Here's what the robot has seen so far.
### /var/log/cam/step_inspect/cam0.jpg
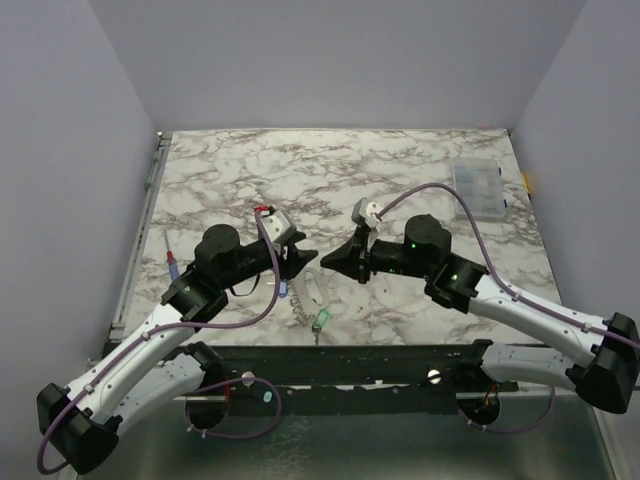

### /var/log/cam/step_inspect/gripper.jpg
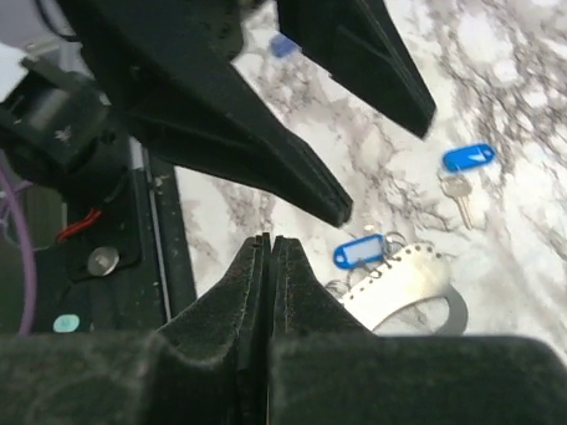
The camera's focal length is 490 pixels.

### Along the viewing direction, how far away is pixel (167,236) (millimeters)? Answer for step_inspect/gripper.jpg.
I'd estimate 469 millimeters.

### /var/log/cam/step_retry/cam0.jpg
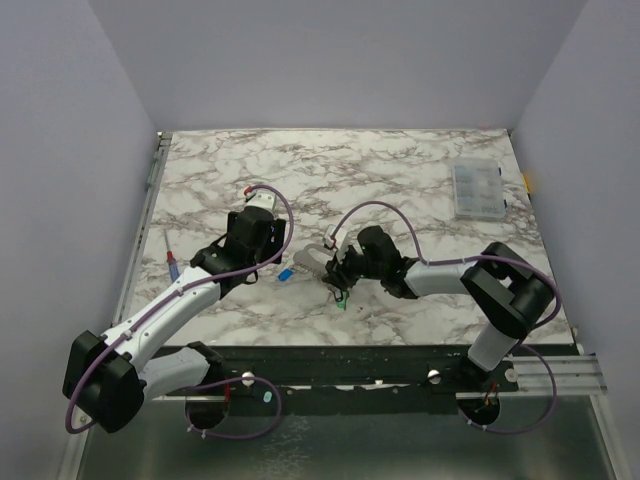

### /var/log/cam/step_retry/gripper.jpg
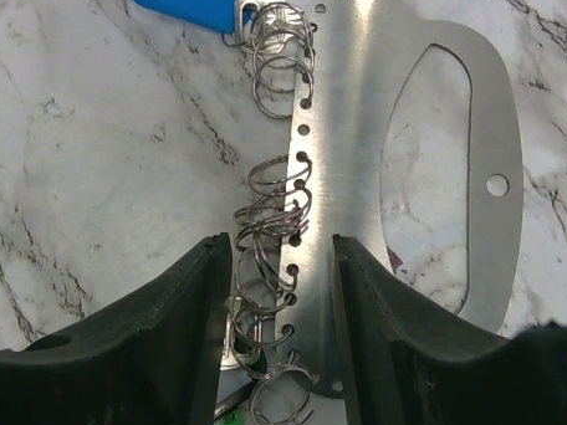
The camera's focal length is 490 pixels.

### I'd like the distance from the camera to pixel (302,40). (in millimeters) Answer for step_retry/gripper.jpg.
Pixel (302,40) sits about 184 millimeters away.

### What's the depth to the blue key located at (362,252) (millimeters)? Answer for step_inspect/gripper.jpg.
Its depth is about 416 millimeters.

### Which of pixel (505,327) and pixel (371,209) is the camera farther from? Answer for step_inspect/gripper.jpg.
Pixel (371,209), by depth.

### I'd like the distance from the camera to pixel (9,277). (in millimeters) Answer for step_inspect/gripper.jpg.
Roughly 472 millimeters from the viewpoint.

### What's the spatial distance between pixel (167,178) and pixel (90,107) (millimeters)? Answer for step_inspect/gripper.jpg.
That's roughly 118 millimeters.

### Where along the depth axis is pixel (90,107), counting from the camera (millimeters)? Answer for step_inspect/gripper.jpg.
It's about 404 millimeters away.

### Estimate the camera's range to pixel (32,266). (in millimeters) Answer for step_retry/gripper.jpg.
It's roughly 184 millimeters from the lens.

